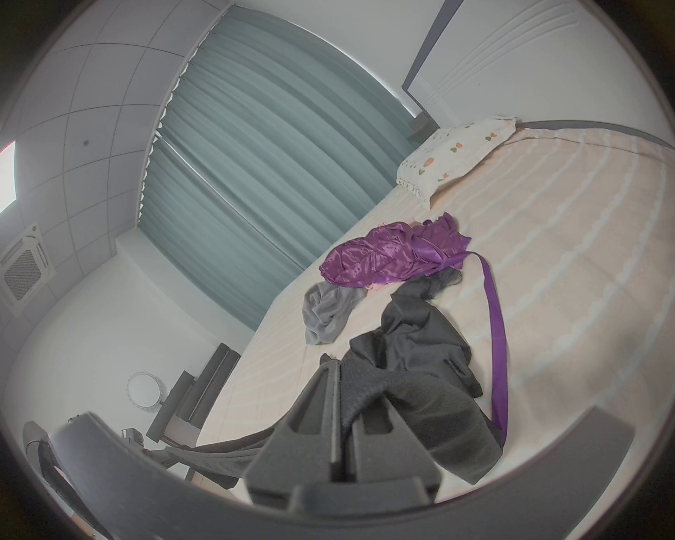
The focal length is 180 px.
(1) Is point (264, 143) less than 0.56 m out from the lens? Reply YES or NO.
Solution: NO
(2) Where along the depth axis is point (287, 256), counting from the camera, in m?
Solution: 1.91 m
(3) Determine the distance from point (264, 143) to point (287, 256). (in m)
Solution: 1.12 m
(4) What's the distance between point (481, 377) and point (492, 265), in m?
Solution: 0.17 m
